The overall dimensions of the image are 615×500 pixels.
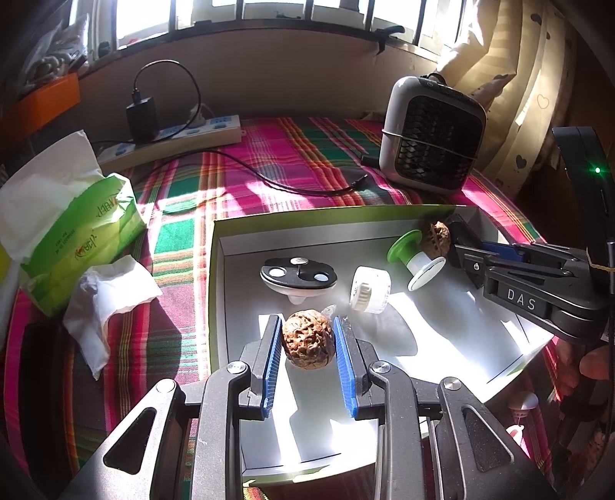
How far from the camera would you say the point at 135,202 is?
0.160 meters

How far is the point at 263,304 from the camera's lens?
0.475 ft

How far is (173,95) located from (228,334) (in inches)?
18.79

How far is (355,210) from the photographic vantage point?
0.532 feet

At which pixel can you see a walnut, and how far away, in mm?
(308, 340), 108 mm

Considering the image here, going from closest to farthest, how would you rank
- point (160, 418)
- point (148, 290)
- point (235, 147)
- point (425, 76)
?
point (160, 418) → point (148, 290) → point (425, 76) → point (235, 147)

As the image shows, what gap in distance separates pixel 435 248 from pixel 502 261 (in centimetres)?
5.7

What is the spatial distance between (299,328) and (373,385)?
0.049 meters

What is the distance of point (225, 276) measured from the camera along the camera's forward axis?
0.155 m

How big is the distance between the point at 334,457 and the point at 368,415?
0.056 m

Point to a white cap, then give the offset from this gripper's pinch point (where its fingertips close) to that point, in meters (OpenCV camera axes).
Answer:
(370, 289), offset (0.036, -0.019, -0.001)

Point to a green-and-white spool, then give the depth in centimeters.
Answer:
[415, 257], 15.0 centimeters

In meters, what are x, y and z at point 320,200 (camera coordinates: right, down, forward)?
(0.013, -0.057, 0.217)

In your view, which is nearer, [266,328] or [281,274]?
[266,328]

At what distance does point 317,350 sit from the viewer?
106 millimetres

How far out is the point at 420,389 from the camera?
0.225ft

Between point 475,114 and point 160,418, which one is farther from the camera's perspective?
point 475,114

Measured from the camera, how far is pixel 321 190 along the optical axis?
23.2 centimetres

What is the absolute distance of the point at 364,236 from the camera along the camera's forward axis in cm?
18.3

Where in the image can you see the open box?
(215, 269)

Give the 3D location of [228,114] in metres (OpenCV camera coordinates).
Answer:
(-0.162, -0.304, 0.398)

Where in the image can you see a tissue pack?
(77, 239)
